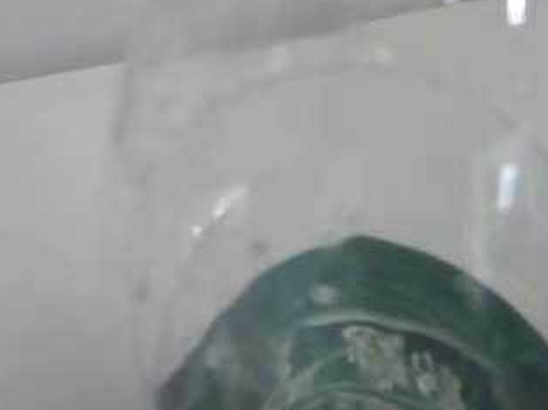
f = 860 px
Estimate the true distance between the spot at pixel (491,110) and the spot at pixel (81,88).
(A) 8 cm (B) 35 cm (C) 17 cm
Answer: (C)
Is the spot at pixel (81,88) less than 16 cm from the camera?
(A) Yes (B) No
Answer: (B)
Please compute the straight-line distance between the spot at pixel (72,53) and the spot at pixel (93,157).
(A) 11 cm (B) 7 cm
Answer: (B)
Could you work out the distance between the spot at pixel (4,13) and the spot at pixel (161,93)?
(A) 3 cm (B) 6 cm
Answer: (B)
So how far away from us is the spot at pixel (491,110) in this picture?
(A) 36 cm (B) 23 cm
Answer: (A)
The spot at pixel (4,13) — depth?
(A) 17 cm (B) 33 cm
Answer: (B)
